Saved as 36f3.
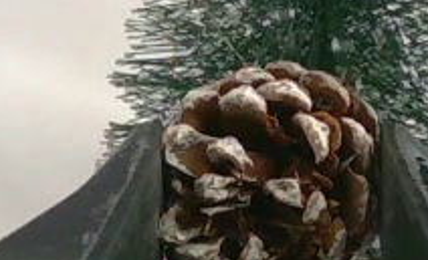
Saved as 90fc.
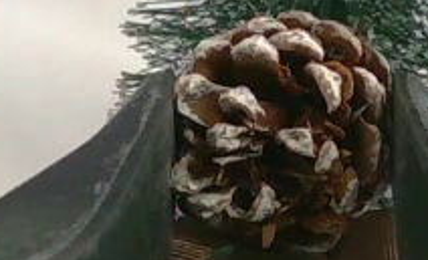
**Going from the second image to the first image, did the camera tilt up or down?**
Up.

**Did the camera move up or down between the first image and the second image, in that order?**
Down.

